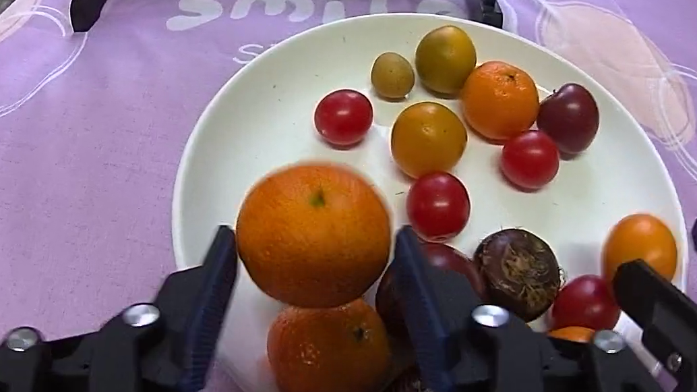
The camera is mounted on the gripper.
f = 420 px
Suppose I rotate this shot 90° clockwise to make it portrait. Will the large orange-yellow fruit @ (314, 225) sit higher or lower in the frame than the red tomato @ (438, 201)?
Higher

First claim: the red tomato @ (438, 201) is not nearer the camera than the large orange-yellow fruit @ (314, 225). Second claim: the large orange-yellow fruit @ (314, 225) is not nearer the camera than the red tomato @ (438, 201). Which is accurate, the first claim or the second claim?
The first claim

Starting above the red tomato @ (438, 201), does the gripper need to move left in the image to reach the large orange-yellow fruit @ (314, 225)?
Yes

